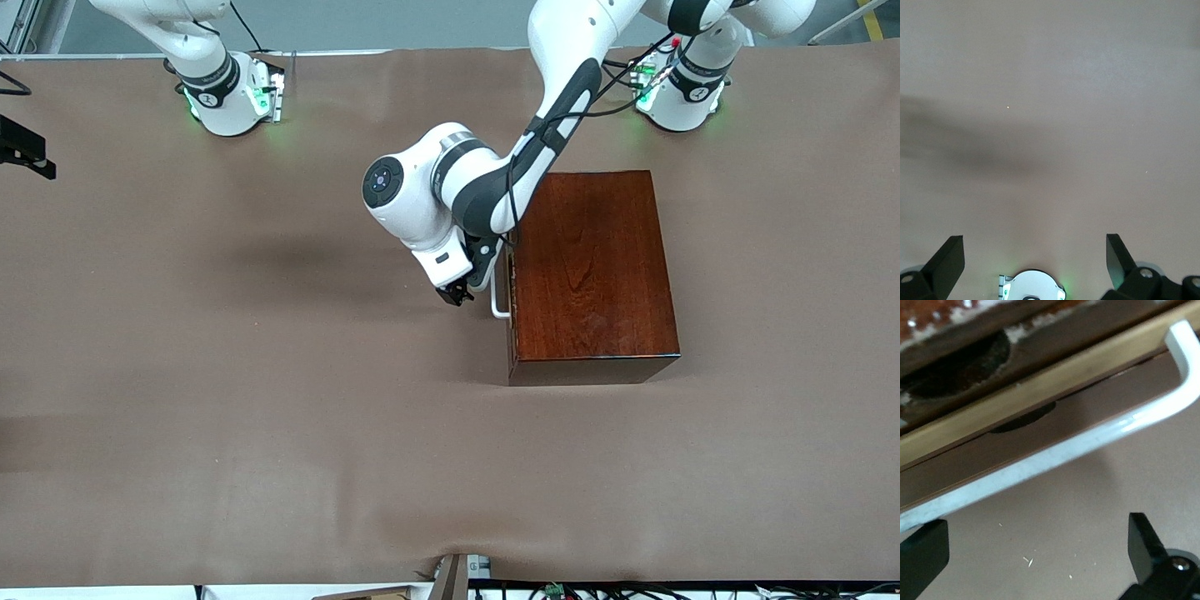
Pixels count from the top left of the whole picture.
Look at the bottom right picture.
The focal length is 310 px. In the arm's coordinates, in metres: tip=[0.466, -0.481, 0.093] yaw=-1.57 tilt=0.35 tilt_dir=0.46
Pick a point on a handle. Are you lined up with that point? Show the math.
Handle: pixel (1039, 457)
Where the gripper would land: (1065, 511)
Offset right in the image ~ 0.014 m, ignoring height (the point only appears left of the landing spot because of the viewpoint)
Offset up in the image ~ 0.033 m
Image right, in the arm's axes = (cos(yaw), sin(yaw)) = (cos(-1.57), sin(-1.57)) = (0.001, -1.000)
Image up, in the arm's axes = (-sin(yaw), cos(yaw)) = (1.000, 0.001)
Move = offset right * image right + offset up * image up = 0.014 * (0.001, -1.000) + 0.033 * (1.000, 0.001) = (0.033, -0.014) m
New position = tip + move = (0.466, -0.481) + (0.033, -0.014) = (0.499, -0.495) m
Distance to move = sqrt(0.033**2 + (-0.014)**2) = 0.036 m
Lined up (within 0.02 m)? 0.036 >= 0.02, so no
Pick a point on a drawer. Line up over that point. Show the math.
Drawer: pixel (1039, 386)
Where the gripper would land: (1065, 511)
Offset right in the image ~ 0.013 m, ignoring height (the point only appears left of the landing spot because of the viewpoint)
Offset up in the image ~ 0.061 m
Image right, in the arm's axes = (cos(yaw), sin(yaw)) = (cos(-1.57), sin(-1.57)) = (0.001, -1.000)
Image up, in the arm's axes = (-sin(yaw), cos(yaw)) = (1.000, 0.001)
Move = offset right * image right + offset up * image up = 0.013 * (0.001, -1.000) + 0.061 * (1.000, 0.001) = (0.061, -0.013) m
New position = tip + move = (0.466, -0.481) + (0.061, -0.013) = (0.527, -0.494) m
Distance to move = sqrt(0.061**2 + (-0.013)**2) = 0.062 m
Already lined up (within 0.02 m)? 0.062 >= 0.02, so no
